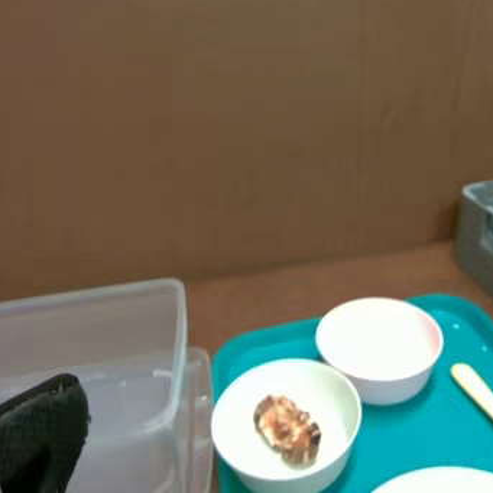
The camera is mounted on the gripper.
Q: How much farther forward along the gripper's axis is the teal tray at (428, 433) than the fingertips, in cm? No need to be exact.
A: 22 centimeters forward.
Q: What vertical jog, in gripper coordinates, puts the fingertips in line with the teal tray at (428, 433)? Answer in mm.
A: Shift 259 millimeters down.
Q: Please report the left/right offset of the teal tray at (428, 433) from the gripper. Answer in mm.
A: 100 millimeters right or so.
